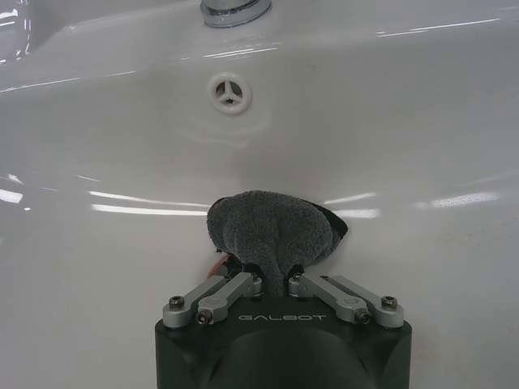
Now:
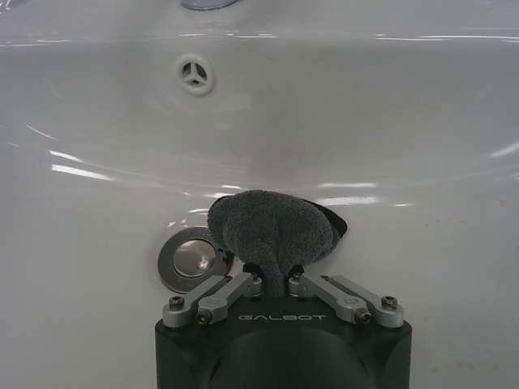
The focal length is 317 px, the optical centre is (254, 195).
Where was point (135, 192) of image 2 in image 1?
[172, 222]
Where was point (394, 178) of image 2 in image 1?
[451, 176]
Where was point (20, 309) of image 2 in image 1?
[67, 361]
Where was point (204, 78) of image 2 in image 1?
[240, 95]
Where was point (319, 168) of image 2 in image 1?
[366, 174]
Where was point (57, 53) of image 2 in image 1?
[83, 89]
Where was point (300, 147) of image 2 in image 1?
[345, 155]
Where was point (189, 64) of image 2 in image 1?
[223, 83]
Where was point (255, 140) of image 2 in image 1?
[296, 154]
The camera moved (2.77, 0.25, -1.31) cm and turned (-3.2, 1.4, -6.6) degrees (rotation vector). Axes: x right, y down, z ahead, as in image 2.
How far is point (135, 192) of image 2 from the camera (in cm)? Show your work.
Match in image 1: (172, 222)
Lens distortion: small
Without the rotation = (172, 222) rotated by (3.2, -1.4, 6.6) degrees = (162, 194)
Parallax in x = 162 − 135 = 27 px
Pixels from centre = 162 − 254 = -92 px
Depth = (focal length × move right − pixels from centre × move ahead) ÷ parallax = (317 × 2.77 − (-92) × (-1.31)) ÷ 27 = (878.09 − 120.52) ÷ 27 = 757.57 ÷ 27 = 28.1 cm
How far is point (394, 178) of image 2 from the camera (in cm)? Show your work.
Match in image 1: (451, 176)
Lens distortion: small
Without the rotation = (451, 176) rotated by (3.2, -1.4, 6.6) degrees = (443, 181)
Parallax in x = 443 − 394 = 49 px
Pixels from centre = 443 − 254 = 189 px
Depth = (focal length × move right − pixels from centre × move ahead) ÷ parallax = (317 × 2.77 − 189 × (-1.31)) ÷ 49 = (878.09 − (-247.59)) ÷ 49 = 1125.68 ÷ 49 = 23.0 cm
